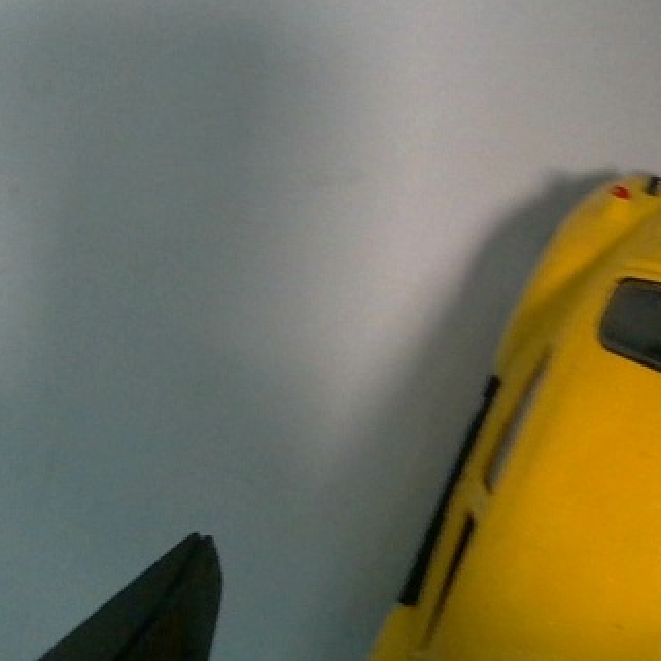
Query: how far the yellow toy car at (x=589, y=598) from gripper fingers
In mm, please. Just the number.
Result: 15
